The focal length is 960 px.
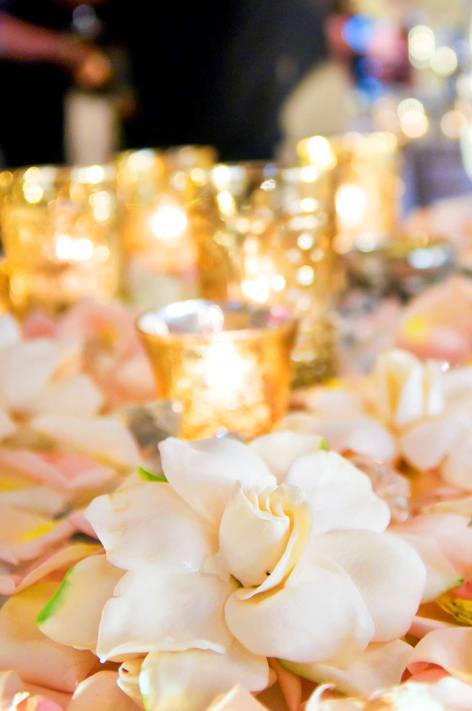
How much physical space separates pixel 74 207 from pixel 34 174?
4 centimetres

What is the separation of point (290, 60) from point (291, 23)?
0.09 metres

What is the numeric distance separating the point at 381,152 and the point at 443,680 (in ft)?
2.50

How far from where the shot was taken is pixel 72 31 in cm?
264

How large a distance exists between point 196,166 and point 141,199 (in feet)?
0.74

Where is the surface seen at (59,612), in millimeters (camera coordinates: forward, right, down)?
(295, -52, 76)

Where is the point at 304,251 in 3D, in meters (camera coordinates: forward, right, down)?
(0.56, 0.04, -0.06)

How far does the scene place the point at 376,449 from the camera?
40cm

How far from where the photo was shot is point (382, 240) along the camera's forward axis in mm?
756

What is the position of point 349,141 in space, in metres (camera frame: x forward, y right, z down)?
(0.95, 0.11, -0.22)

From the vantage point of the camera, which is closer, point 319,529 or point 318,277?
point 319,529

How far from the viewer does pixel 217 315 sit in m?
0.50

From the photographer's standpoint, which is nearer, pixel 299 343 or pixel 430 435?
pixel 430 435

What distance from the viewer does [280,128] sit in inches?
81.2

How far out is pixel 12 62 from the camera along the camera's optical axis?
265 cm

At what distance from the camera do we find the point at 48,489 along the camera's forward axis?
1.32 ft

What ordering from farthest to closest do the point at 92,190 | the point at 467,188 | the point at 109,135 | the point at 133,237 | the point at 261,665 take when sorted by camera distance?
the point at 109,135 → the point at 467,188 → the point at 133,237 → the point at 92,190 → the point at 261,665

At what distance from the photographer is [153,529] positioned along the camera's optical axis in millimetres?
291

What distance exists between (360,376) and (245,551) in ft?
0.90

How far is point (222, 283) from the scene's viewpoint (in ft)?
1.90

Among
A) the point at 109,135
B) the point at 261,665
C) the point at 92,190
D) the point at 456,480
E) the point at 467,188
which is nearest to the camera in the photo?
the point at 261,665

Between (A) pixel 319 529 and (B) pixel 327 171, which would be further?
(B) pixel 327 171

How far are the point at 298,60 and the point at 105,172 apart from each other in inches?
54.0
